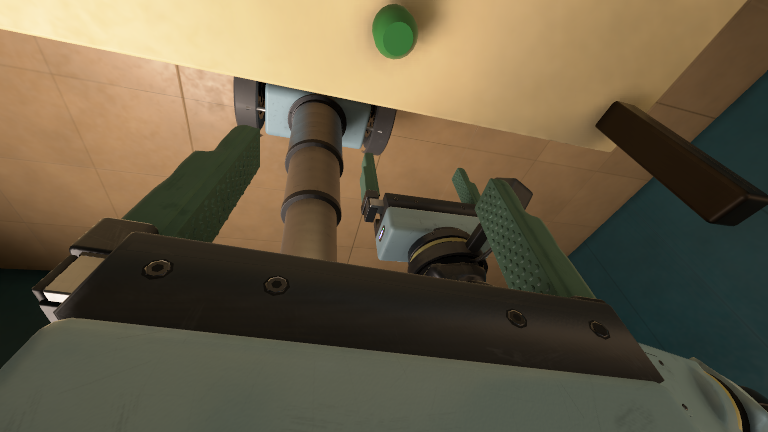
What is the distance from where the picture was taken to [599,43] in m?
0.528

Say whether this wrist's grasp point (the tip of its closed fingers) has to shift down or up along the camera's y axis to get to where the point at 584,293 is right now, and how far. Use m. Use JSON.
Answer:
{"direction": "down", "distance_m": 0.046}

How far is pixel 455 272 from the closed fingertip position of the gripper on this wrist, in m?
0.122

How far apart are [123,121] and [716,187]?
1.889 metres

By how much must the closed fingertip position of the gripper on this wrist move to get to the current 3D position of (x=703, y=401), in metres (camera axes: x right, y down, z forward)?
(0.240, 0.159, 0.076)

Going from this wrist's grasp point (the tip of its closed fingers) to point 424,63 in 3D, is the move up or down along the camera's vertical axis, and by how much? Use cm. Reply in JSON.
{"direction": "up", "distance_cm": 23.5}

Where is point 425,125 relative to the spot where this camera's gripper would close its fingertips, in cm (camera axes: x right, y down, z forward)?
(21.0, -42.9, 137.9)

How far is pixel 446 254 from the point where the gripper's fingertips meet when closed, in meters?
0.121

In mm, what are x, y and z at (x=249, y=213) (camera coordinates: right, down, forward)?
(-790, -15, 1807)

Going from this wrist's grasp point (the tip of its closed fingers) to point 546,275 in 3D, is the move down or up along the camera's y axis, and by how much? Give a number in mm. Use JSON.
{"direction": "down", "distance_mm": 41}

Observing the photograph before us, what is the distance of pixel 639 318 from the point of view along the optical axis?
1.981 m

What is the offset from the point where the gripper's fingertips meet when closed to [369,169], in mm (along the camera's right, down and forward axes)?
(-13, -29, 184)

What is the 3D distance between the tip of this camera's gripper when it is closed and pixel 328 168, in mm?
658

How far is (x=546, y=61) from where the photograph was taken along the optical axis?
1.770 feet

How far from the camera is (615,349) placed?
66mm

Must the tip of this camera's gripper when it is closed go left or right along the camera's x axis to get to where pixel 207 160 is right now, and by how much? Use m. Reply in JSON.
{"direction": "left", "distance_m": 0.058}

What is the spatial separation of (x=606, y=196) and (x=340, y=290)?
2517 millimetres

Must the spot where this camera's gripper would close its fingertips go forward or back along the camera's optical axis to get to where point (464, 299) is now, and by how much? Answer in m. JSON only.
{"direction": "back", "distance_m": 0.084}

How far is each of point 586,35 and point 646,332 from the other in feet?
7.190

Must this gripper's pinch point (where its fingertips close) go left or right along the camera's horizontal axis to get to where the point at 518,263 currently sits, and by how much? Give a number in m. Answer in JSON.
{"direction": "right", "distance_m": 0.055}
